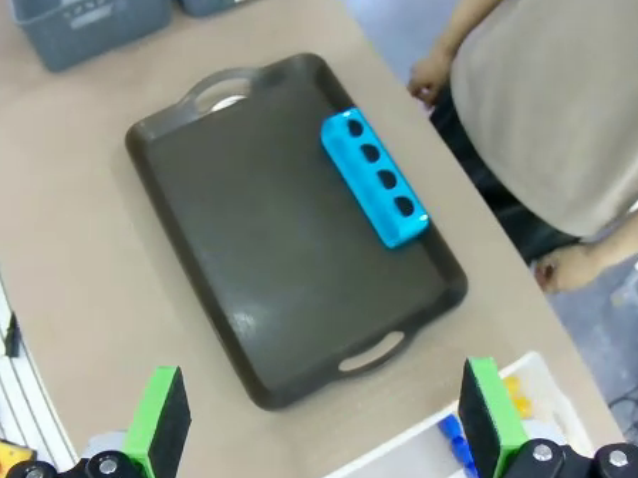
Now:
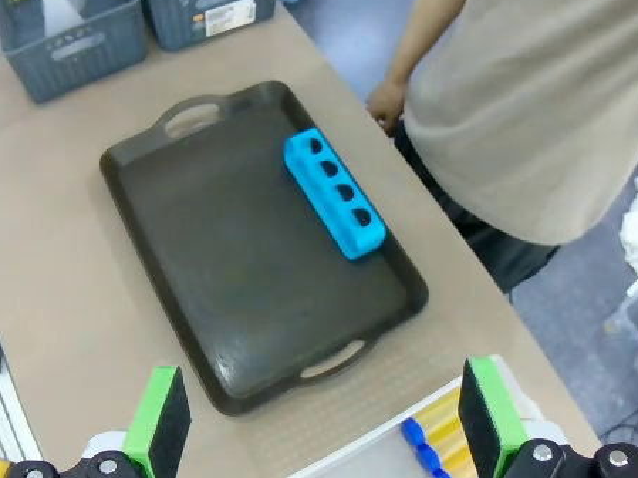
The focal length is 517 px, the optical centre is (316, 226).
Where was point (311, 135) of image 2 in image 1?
[352, 116]
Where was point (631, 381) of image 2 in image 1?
[635, 355]
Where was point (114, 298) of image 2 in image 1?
[144, 286]
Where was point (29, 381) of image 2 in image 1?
[51, 371]
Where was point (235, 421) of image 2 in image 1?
[273, 415]
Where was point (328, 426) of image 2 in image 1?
[367, 419]
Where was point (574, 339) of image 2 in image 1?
[582, 311]
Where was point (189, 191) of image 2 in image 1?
[221, 171]
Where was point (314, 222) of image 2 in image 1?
[353, 207]
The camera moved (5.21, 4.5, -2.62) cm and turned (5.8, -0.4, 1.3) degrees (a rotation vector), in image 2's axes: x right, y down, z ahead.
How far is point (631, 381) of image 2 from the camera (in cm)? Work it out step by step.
Match in image 1: (635, 355)
Lens distortion: too large to triangulate
Depth ≈ 149.9 cm
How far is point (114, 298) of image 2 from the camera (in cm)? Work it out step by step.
Match in image 1: (144, 286)
Lens distortion: too large to triangulate
Depth ≈ 59.5 cm
